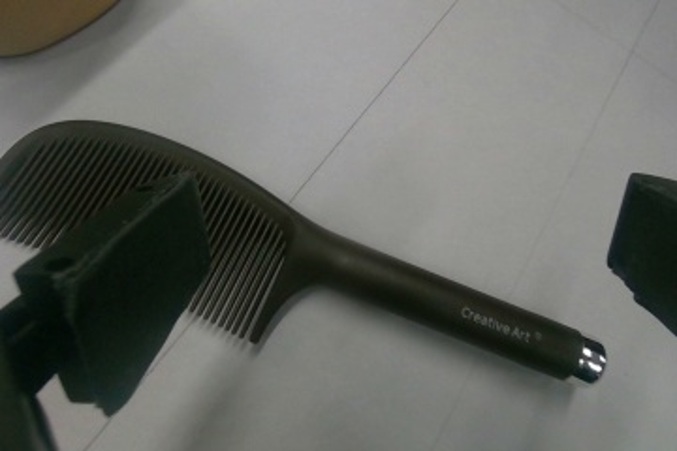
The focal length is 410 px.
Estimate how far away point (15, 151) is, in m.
0.142
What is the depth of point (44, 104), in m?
0.149
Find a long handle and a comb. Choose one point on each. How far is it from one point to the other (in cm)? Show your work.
Long handle: pixel (425, 297), depth ~ 13.8 cm
Comb: pixel (79, 160), depth ~ 14.3 cm
Gap in the image plane ~ 13.1 cm
Depth gap = 14.3 - 13.8 = 0.5 cm
Straight-line distance = sqrt(gap in the image plane**2 + depth gap**2) = sqrt(13.1**2 + 0.5**2) = 13.1 cm
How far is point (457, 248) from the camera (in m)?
0.162
